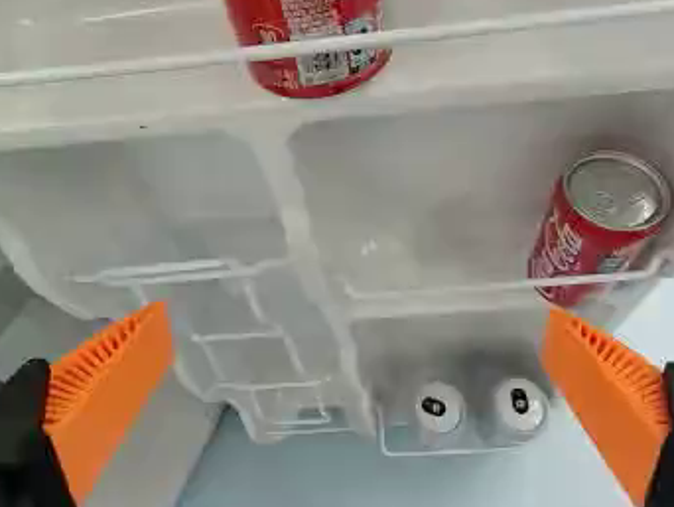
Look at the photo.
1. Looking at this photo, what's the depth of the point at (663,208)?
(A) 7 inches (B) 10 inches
(B) 10 inches
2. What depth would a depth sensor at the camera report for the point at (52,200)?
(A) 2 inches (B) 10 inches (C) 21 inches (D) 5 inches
(B) 10 inches
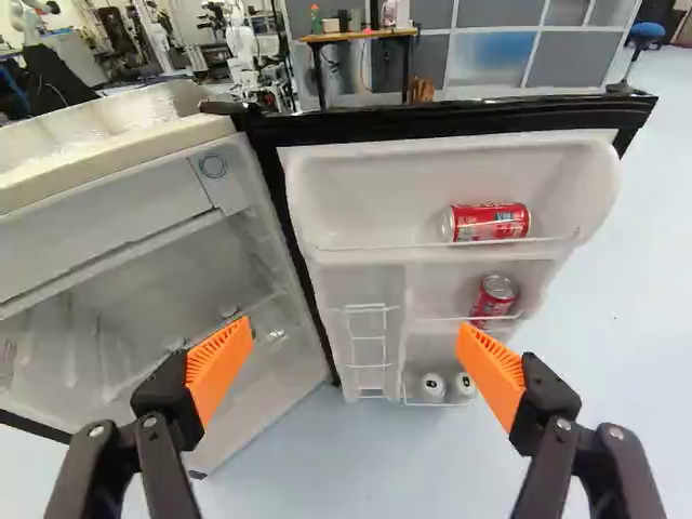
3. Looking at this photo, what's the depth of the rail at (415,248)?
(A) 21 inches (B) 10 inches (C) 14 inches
(C) 14 inches
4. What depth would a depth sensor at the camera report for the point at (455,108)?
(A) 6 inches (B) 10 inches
(B) 10 inches
